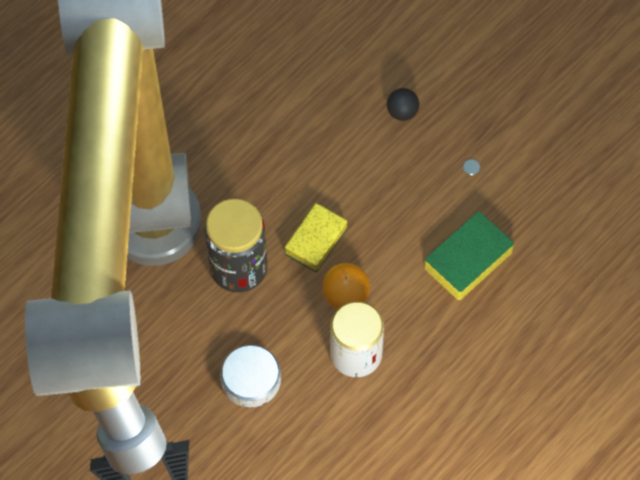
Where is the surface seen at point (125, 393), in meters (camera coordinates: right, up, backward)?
(-0.219, -0.173, -2.117)

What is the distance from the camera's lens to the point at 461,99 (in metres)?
2.877

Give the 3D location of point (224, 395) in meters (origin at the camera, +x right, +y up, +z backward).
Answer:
(-0.136, -0.221, -2.675)

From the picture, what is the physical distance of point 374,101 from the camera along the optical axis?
287.6 centimetres

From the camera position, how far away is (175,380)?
268.5cm

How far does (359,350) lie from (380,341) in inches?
1.47

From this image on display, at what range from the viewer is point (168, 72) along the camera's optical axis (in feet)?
9.513

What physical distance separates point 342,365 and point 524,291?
0.976ft

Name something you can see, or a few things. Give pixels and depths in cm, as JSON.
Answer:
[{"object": "sponge", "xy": [468, 255], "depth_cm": 272.7}, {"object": "can", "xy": [250, 375], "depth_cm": 265.0}]

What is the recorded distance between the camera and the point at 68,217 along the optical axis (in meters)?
2.113

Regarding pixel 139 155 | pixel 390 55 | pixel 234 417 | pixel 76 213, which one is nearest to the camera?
pixel 76 213

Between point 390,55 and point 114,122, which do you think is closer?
point 114,122

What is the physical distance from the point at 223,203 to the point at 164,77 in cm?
34.4

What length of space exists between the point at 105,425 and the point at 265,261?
604 millimetres

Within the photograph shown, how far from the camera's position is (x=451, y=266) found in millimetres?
2720

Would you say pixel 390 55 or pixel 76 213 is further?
pixel 390 55

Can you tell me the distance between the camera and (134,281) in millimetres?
2751

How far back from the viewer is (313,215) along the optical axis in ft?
9.061
